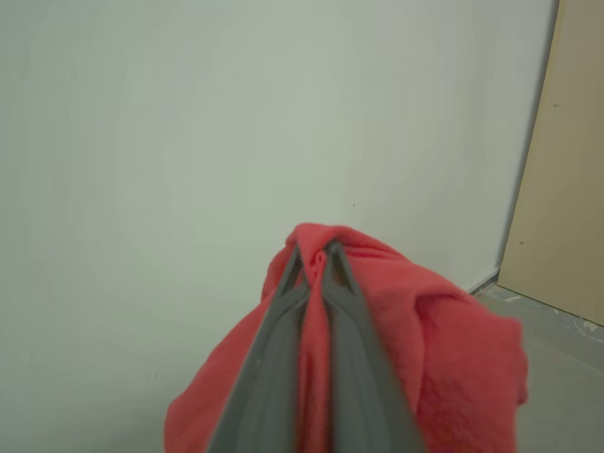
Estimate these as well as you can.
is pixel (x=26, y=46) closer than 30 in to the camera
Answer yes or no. Yes.
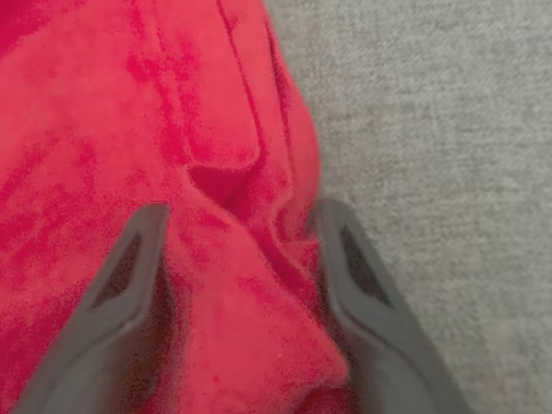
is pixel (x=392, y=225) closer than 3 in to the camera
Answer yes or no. No.
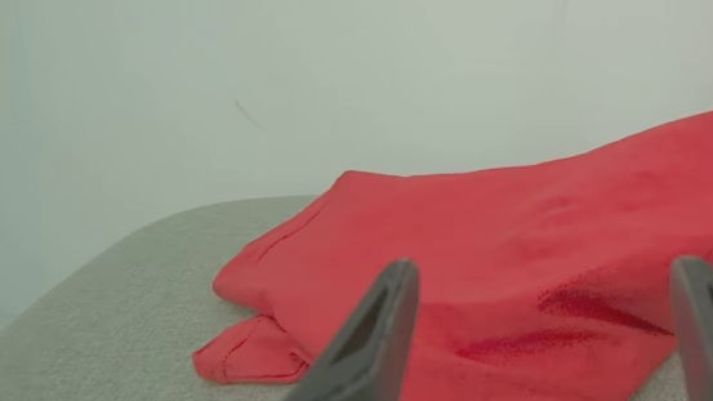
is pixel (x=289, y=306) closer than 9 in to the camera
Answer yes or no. No.
